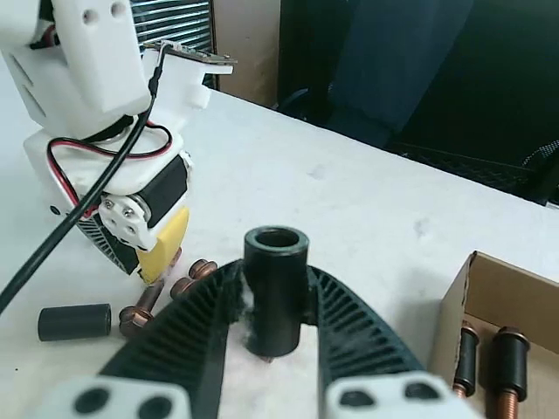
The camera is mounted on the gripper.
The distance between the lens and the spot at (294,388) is 257 millimeters.
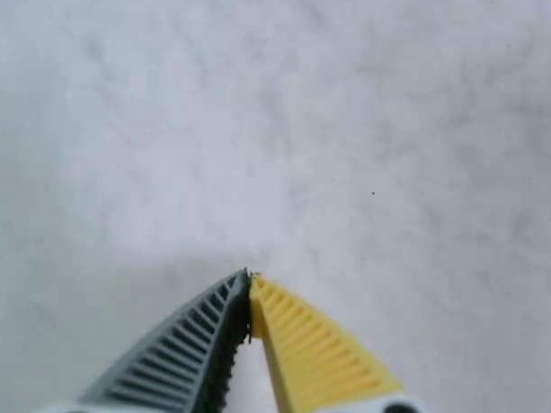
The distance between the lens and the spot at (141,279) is 147 millimeters.
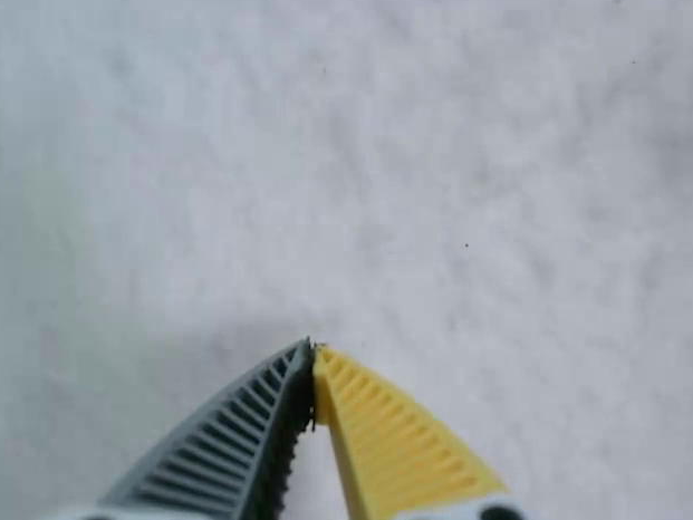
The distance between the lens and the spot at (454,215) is 151 millimeters.
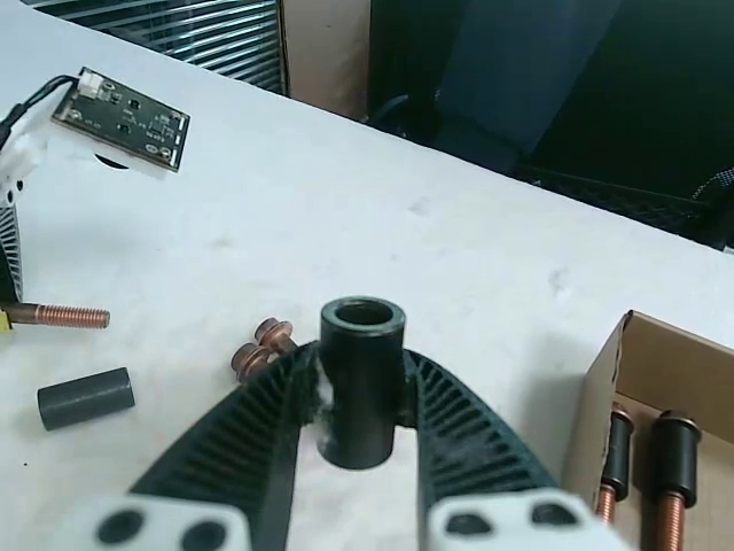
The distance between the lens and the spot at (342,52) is 1399 millimeters.
